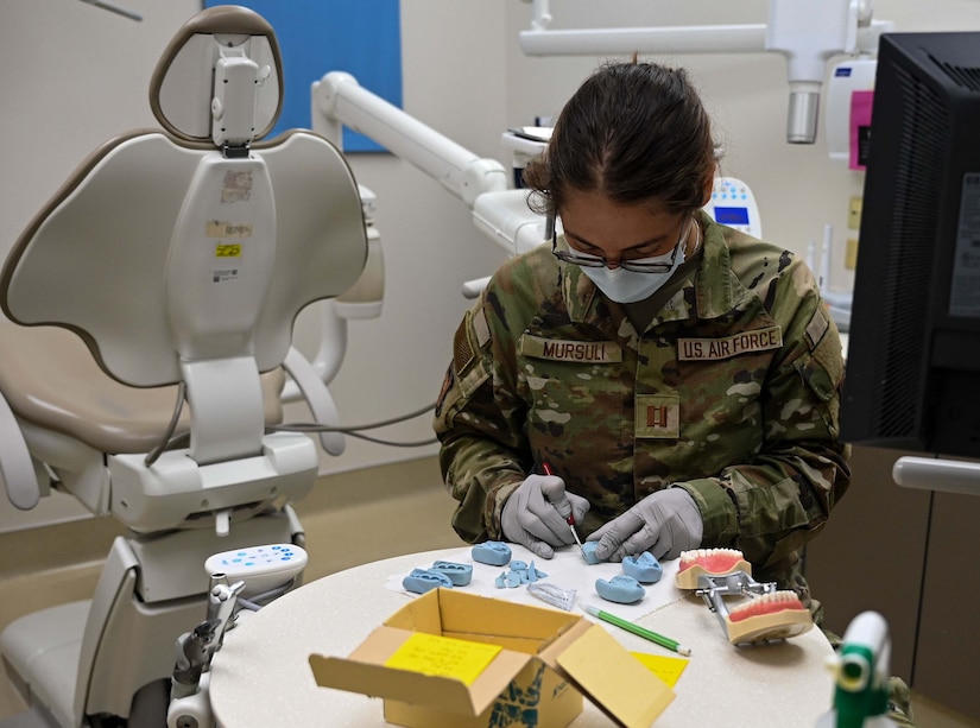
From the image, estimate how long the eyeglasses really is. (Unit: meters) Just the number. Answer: 0.14
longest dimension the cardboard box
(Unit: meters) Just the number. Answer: 0.32
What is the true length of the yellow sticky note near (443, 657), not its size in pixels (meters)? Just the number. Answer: 0.09
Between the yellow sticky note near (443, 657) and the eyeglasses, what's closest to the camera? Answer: yellow sticky note
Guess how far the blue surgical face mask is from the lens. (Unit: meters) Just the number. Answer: 1.86
